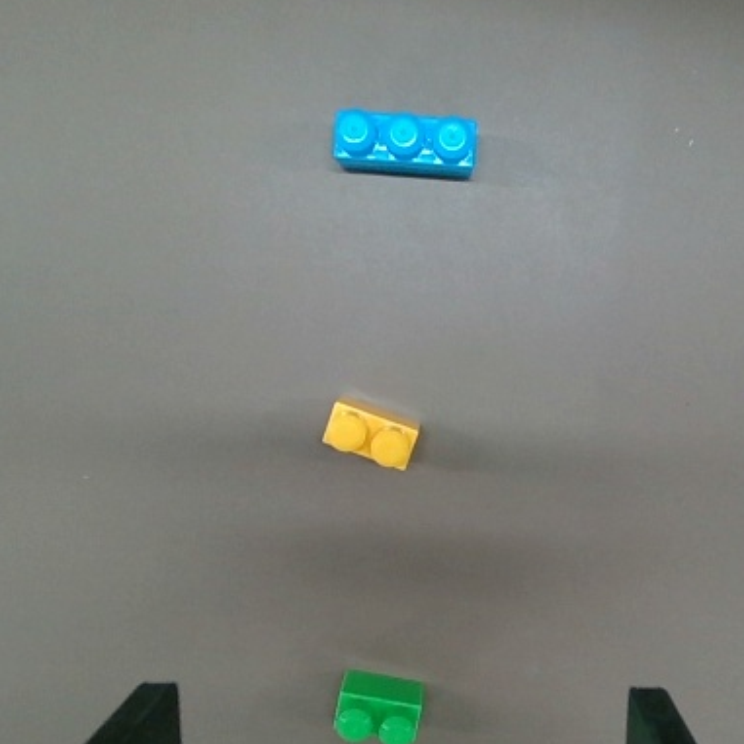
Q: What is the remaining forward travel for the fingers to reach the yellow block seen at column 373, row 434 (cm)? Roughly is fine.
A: 37 cm
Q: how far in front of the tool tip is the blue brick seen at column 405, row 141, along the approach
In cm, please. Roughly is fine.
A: 35 cm
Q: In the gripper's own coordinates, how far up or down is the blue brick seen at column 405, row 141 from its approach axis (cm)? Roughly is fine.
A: Up: 21 cm
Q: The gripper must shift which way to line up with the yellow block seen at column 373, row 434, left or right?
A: Left
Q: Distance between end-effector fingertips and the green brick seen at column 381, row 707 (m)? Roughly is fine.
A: 0.44 m
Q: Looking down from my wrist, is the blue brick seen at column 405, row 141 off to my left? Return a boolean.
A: True
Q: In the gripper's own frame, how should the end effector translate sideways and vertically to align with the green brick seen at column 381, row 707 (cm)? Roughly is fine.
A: Left: 5 cm; down: 19 cm
